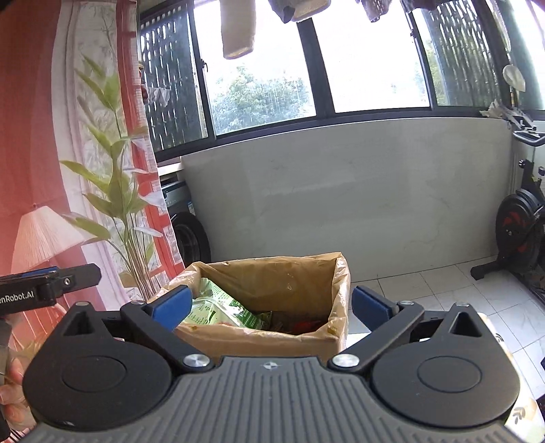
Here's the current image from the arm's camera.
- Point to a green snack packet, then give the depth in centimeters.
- (225,312), 39 cm
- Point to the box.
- (269,336)
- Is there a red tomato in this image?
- no
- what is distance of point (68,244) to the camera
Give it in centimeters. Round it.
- 48 cm
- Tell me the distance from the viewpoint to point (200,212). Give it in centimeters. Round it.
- 157 cm
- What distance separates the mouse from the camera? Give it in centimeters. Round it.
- no mouse in this image
